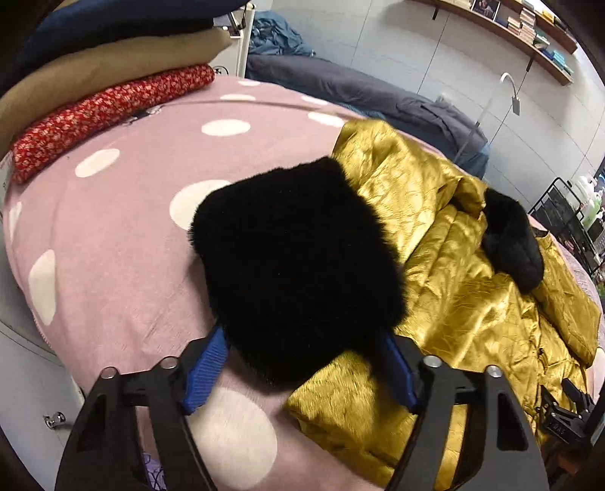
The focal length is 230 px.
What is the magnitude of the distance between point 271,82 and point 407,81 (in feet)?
3.006

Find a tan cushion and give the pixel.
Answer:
(95, 64)

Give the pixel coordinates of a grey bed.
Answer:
(359, 94)

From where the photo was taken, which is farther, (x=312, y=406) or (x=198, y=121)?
(x=198, y=121)

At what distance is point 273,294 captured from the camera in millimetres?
95

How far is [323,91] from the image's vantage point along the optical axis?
925 millimetres

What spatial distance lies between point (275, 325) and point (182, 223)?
126 millimetres

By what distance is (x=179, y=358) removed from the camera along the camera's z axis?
0.246 feet

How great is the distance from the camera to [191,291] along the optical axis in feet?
0.452

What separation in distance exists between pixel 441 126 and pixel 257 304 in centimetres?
93.7

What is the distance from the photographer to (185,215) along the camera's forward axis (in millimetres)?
175

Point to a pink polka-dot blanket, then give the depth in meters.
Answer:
(125, 234), 0.147 meters

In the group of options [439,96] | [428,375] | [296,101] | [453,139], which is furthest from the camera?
[439,96]

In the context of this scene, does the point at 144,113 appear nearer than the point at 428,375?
No

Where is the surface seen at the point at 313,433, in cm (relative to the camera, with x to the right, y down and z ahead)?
(0.6, 9.2, 9.2)

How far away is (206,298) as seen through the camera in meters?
0.136

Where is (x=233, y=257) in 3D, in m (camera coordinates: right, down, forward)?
(-0.031, 0.001, 0.103)

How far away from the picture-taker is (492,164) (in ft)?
3.362

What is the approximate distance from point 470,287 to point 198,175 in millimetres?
282

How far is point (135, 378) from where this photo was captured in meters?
0.061
